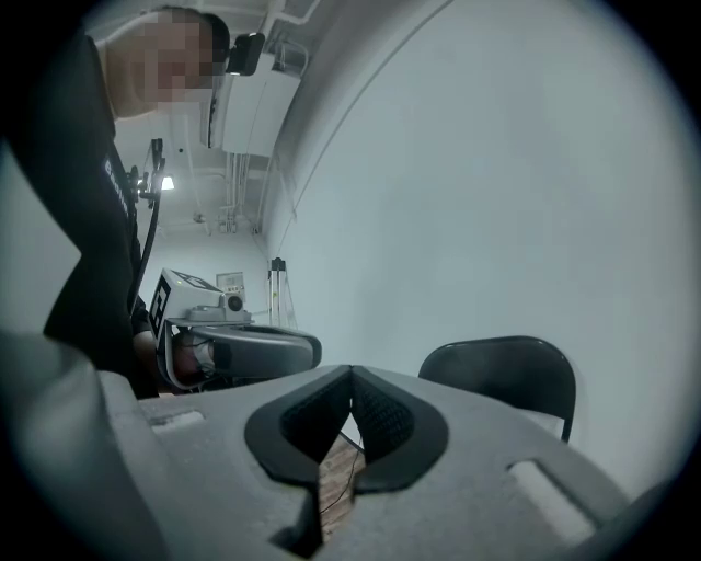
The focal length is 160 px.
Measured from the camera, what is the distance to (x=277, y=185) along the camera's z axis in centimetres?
177.6

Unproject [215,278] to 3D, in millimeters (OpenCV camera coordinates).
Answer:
(-2197, -41, 2180)

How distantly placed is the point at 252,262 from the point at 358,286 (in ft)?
8.04

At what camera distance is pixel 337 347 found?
37.98 inches

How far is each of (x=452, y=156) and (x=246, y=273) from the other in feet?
9.45

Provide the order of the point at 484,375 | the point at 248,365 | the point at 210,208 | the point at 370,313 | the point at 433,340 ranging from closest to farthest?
the point at 248,365 → the point at 484,375 → the point at 433,340 → the point at 370,313 → the point at 210,208

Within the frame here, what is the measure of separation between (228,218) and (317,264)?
233.6cm

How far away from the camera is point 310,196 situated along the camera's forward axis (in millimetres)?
1115

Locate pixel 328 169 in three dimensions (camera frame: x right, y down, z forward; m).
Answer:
(-0.156, -0.695, 0.903)

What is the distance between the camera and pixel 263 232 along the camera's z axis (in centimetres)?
260.8

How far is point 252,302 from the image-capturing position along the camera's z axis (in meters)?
2.33

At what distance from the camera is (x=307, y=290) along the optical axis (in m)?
1.27

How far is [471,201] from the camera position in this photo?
35.1 centimetres

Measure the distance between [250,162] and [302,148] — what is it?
1030mm

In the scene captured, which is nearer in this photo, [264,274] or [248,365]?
[248,365]

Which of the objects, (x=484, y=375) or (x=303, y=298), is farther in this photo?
(x=303, y=298)

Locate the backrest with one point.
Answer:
(505,373)

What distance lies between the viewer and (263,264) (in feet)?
8.40
